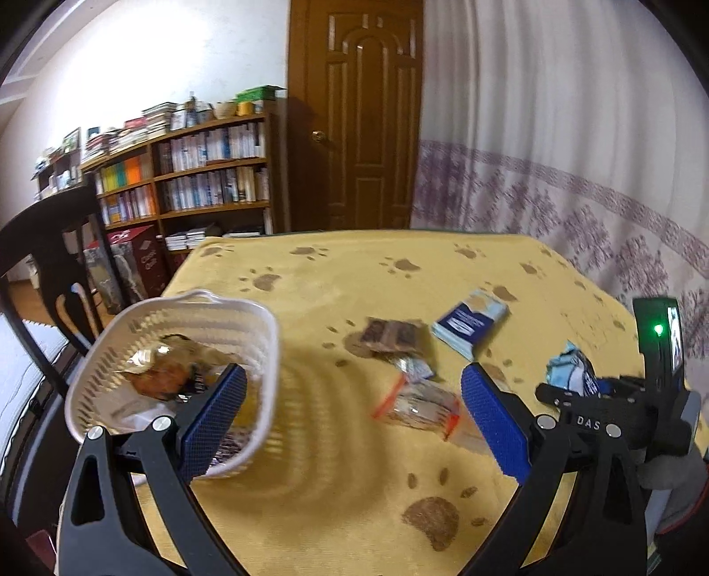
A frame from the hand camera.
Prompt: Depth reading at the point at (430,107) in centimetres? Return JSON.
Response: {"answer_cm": 115}

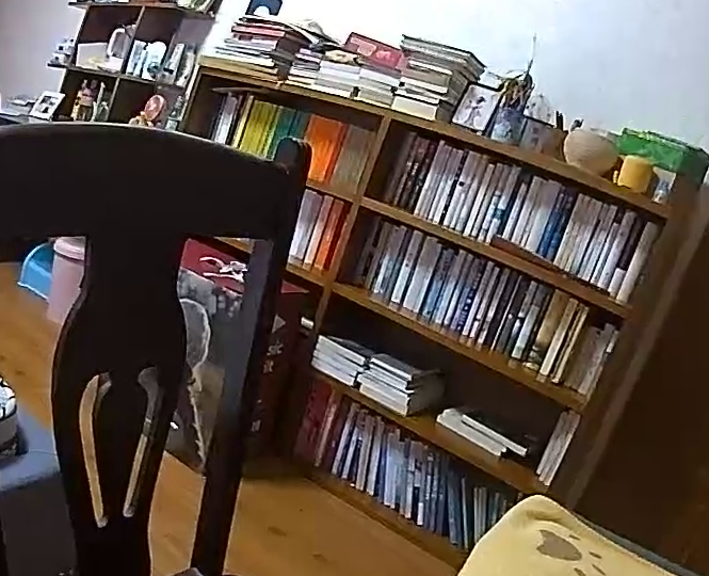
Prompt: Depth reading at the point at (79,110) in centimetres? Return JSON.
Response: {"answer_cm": 283}

